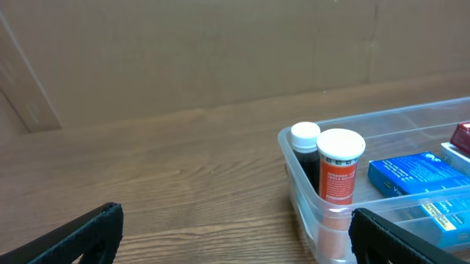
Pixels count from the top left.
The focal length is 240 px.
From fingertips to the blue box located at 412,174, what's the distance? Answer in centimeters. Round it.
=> 27 centimeters
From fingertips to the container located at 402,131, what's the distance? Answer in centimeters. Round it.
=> 29 centimeters
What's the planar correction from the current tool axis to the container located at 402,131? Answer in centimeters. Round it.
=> 21 centimeters to the right and 6 centimeters down
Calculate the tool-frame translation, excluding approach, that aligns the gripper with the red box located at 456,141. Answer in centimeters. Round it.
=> 27 centimeters to the right and 6 centimeters down
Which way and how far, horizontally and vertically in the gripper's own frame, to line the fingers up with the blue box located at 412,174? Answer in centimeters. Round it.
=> 20 centimeters to the right and 9 centimeters down
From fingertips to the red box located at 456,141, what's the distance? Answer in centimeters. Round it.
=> 33 centimeters
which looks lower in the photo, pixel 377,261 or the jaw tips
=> pixel 377,261
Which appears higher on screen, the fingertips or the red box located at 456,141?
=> the red box located at 456,141
